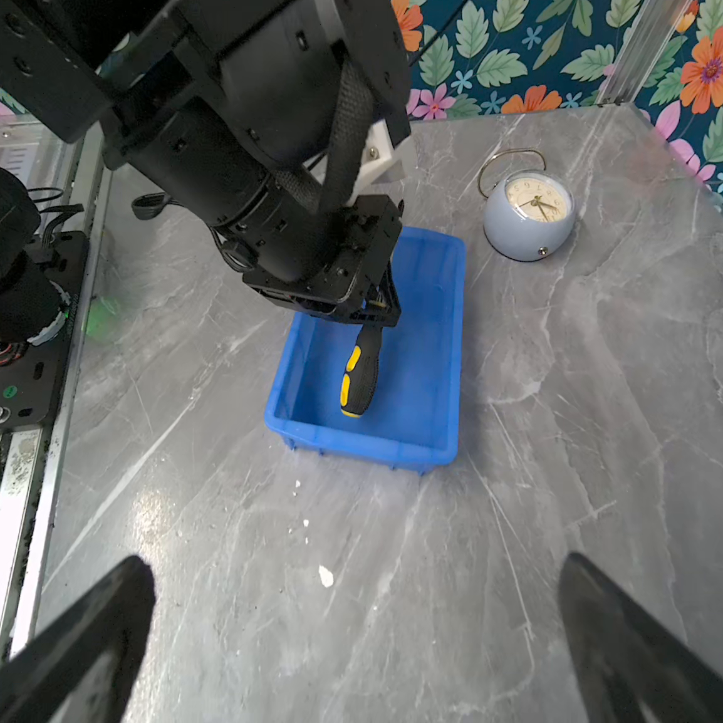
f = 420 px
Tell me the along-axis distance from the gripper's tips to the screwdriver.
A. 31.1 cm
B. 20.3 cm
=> B
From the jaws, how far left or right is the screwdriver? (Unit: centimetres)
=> Right: 1.1 cm.
